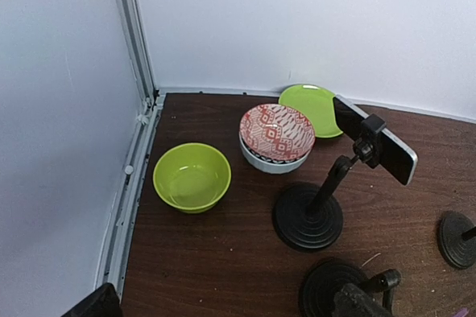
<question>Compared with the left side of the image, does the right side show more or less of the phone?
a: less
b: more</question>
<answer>b</answer>
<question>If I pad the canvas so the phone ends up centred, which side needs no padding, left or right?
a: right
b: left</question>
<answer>b</answer>
